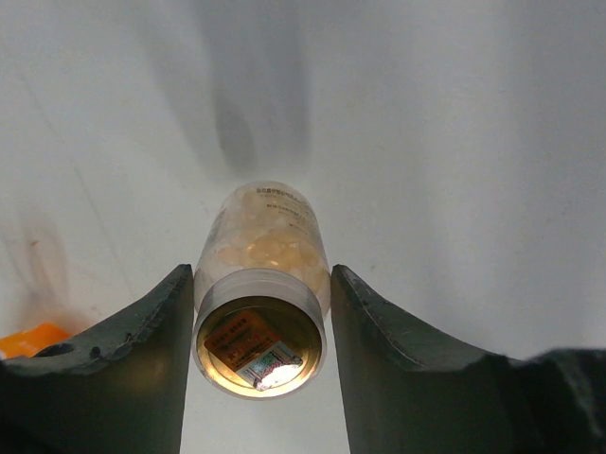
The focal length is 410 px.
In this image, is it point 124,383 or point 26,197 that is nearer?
point 124,383

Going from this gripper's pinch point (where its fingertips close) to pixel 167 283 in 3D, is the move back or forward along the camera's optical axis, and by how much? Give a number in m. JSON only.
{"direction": "back", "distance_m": 0.029}

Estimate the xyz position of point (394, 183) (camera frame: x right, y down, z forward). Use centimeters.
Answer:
(5.0, -2.5, 23.4)

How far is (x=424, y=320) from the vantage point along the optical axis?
255 millimetres

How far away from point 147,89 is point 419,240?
178mm

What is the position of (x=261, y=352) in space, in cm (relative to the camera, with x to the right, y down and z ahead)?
(-1.2, 3.7, 11.8)

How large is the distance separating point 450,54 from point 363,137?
60 mm

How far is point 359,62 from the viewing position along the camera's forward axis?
218mm

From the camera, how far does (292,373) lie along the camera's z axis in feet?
0.395

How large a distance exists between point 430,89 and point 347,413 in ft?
0.560

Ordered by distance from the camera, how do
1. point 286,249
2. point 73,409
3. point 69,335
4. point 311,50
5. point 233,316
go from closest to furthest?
point 73,409 < point 233,316 < point 286,249 < point 311,50 < point 69,335

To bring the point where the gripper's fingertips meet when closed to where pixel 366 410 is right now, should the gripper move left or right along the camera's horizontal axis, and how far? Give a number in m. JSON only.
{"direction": "right", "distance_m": 0.029}

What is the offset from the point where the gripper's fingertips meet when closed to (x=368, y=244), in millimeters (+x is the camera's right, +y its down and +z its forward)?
(52, -7, 95)

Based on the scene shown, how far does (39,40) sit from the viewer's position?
0.711 ft

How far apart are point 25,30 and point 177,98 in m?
0.095

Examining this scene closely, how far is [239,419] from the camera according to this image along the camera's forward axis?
278 mm

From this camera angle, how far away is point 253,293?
4.51 inches

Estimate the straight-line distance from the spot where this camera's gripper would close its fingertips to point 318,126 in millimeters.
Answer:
109

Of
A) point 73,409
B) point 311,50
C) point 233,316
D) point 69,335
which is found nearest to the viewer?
point 73,409

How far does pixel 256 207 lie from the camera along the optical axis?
0.159m

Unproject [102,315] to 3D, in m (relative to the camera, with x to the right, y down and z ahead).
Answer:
(-0.134, 0.059, 0.260)

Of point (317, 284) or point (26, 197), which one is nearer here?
point (317, 284)

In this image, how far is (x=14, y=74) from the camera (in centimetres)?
22.1

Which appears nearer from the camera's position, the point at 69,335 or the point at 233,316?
the point at 233,316

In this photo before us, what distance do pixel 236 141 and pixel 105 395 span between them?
18.5cm

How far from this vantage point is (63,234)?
0.246 metres

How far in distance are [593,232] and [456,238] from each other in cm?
7.3
